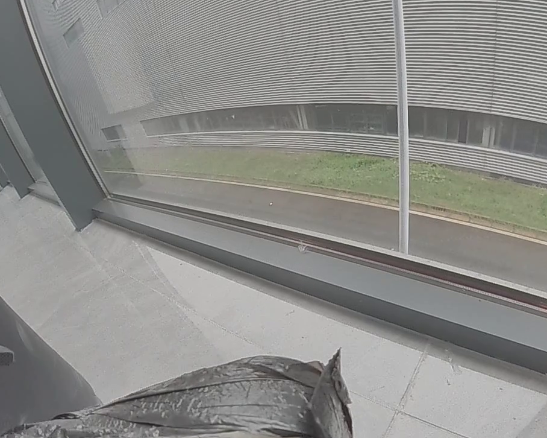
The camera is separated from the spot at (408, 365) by 34.7 cm.
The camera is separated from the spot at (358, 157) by 42.0 cm.
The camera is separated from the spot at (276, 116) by 47.4 cm.
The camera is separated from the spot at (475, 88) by 27.7 cm.
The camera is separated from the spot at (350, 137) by 41.2 cm.
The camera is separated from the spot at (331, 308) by 46.3 cm.
